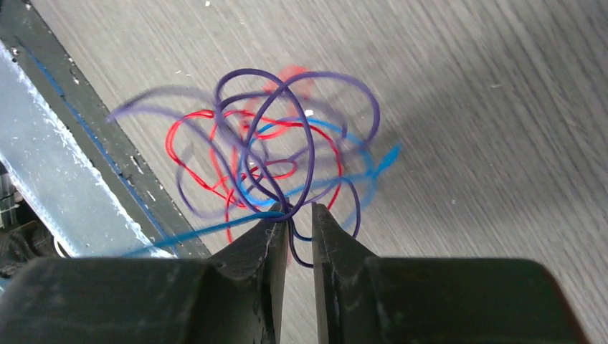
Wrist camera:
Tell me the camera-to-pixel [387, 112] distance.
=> Somewhere near 139 millimetres.
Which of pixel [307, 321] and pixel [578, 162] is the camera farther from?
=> It's pixel [307, 321].
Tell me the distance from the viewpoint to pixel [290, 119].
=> Depth: 171 millimetres.
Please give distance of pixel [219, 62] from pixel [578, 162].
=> I get 175 millimetres.
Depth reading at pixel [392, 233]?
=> 169 millimetres.
